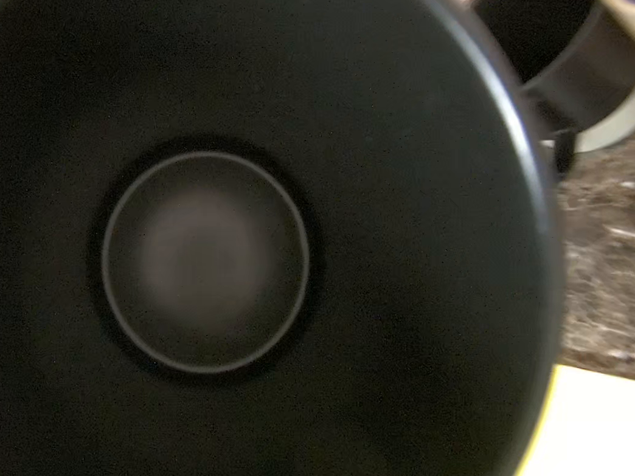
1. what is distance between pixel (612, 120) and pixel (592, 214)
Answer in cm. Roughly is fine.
6
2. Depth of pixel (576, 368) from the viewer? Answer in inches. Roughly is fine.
12
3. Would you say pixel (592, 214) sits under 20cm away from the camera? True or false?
false
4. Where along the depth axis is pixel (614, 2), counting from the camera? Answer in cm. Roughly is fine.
23
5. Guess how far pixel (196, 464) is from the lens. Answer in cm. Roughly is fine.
8
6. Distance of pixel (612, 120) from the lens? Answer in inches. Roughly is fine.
12
